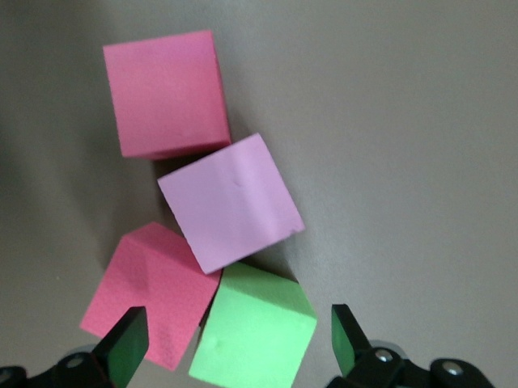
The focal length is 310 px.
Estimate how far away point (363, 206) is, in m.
0.24
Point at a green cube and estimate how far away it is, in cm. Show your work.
Position in the image: (255, 331)
Edges: (208, 317), (305, 350)
Span in pixels = sqrt((305 - 208)^2 + (350 - 317)^2) = 102 px
Actual span ≈ 5.8 cm
Distance from the camera = focal length * actual span / span in pixels = 310 * 5.8 / 102 = 17.6 cm
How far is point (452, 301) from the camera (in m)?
0.24
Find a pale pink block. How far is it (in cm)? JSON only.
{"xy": [231, 203], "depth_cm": 17.2}
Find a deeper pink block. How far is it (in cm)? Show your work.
Position in the image: (165, 93)
Edges: (113, 105), (222, 87)
Span in pixels = sqrt((222 - 113)^2 + (105 - 87)^2) = 110 px
Actual span ≈ 5.9 cm
Distance from the camera = focal length * actual span / span in pixels = 310 * 5.9 / 110 = 16.6 cm
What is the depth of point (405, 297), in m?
0.24
